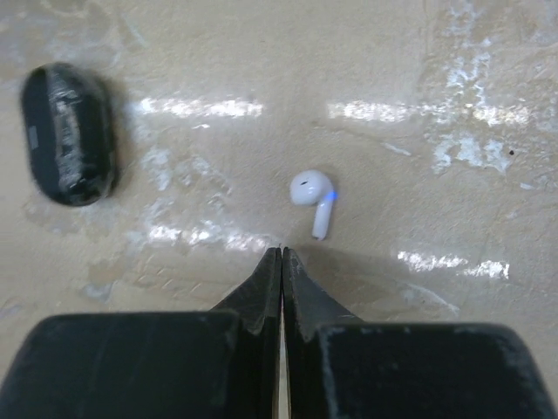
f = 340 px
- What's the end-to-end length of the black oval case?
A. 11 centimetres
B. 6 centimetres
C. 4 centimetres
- B
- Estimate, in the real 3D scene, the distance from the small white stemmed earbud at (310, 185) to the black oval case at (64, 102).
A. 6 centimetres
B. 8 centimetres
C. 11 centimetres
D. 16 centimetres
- C
